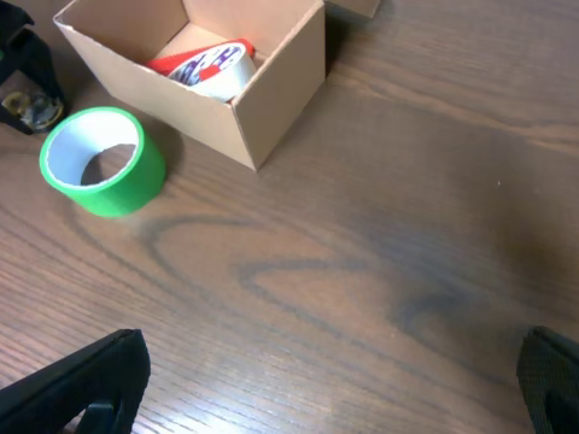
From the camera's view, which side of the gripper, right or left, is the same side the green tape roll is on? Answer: Left
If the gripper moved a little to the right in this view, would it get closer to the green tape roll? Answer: No
